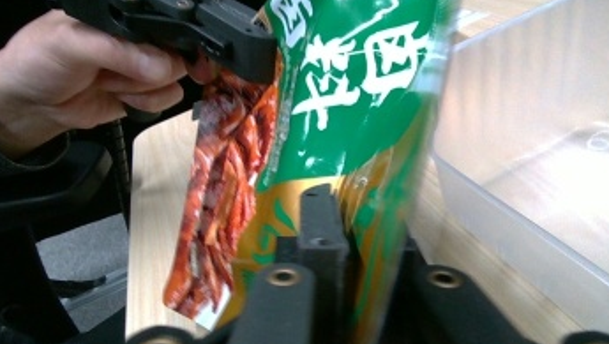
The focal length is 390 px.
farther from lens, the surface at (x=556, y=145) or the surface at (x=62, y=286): the surface at (x=62, y=286)
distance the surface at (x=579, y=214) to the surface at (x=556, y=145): 62mm
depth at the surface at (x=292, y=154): 135mm
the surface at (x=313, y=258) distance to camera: 73mm
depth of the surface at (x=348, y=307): 78mm
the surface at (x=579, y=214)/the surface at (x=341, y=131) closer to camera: the surface at (x=341, y=131)
